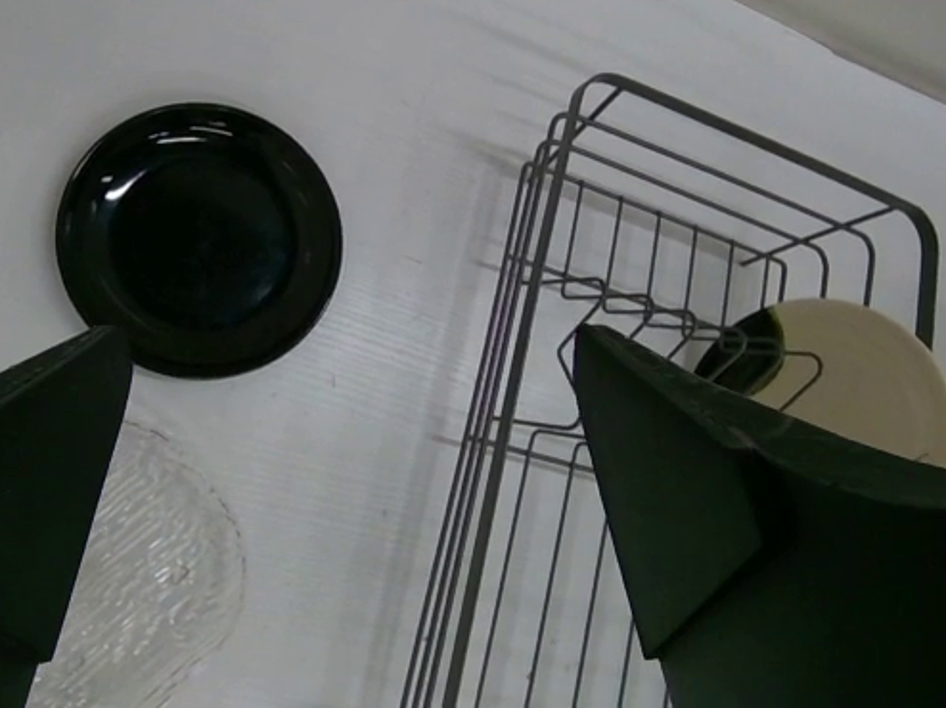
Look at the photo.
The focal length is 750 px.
[request] If this image were displayed normally, would the black plate near x=198, y=228 show up on the right or left half?
A: left B: right
[reply] A
[request] If this image were projected onto a see-through screen, is the black plate near x=198, y=228 on the right or left for viewers behind the screen?
A: right B: left
[reply] A
